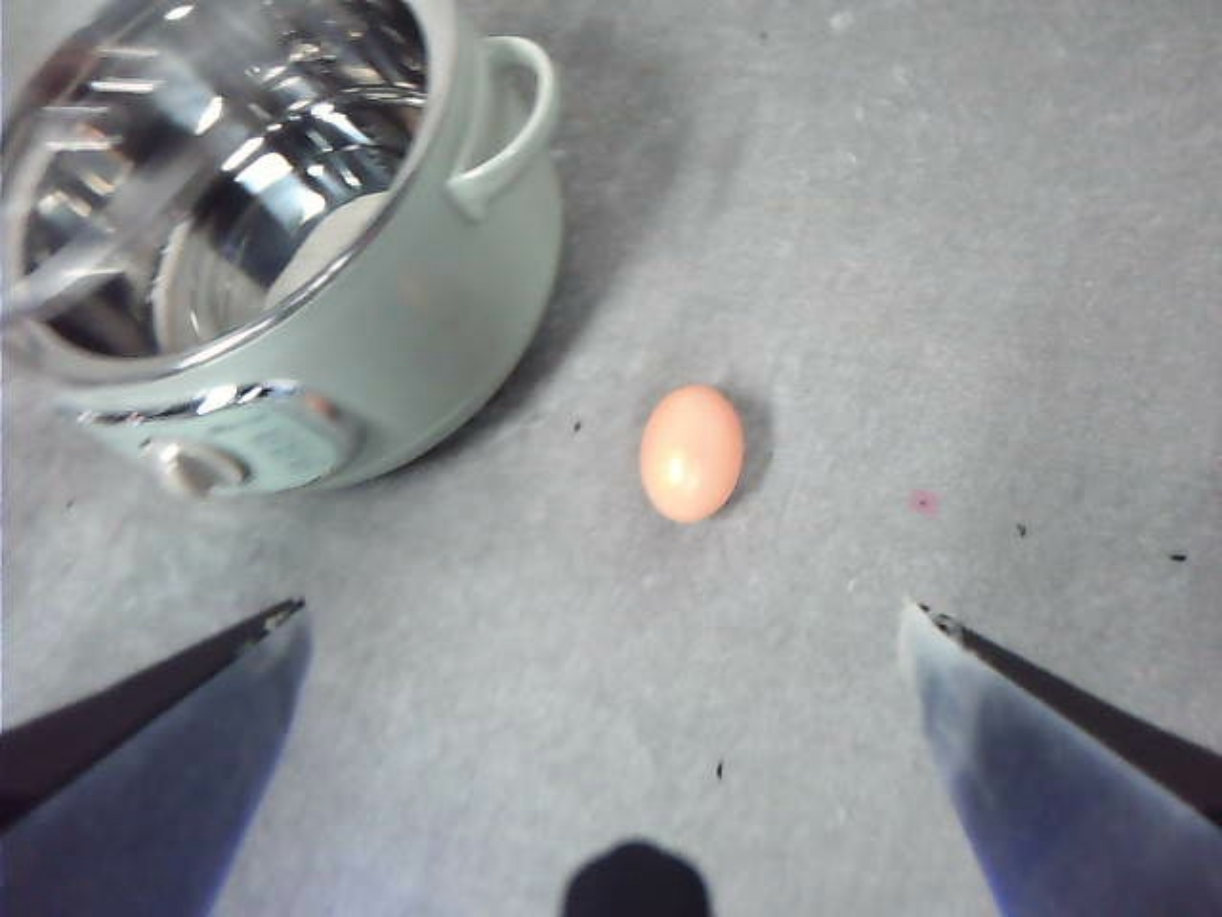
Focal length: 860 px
The span of the egg near <692, 453> from edge to edge is 43 mm.
The picture puts the egg near <692, 453> at a depth of 344 mm.
